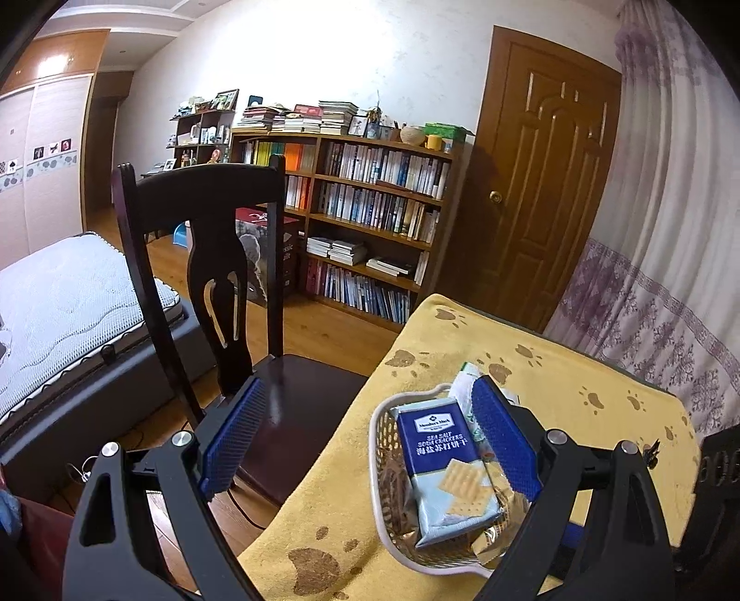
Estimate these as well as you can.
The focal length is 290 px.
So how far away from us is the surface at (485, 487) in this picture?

15.0 cm

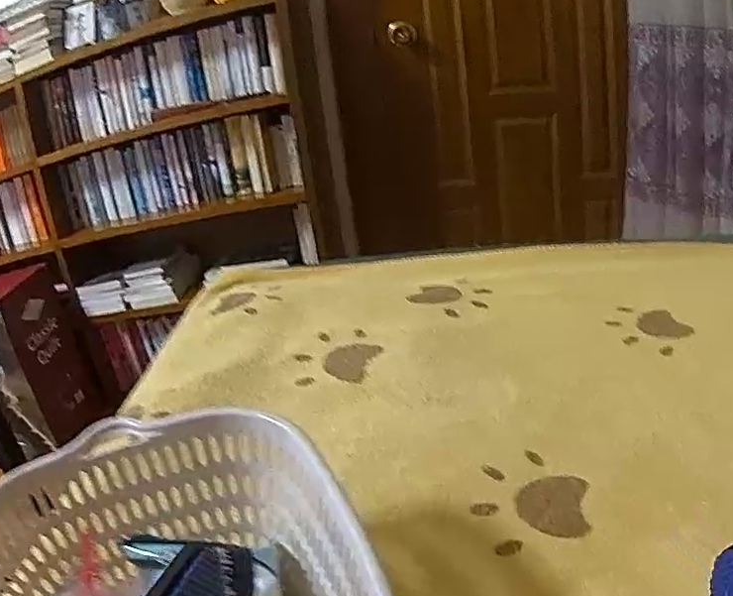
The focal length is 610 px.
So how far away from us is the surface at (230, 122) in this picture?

154.6 cm

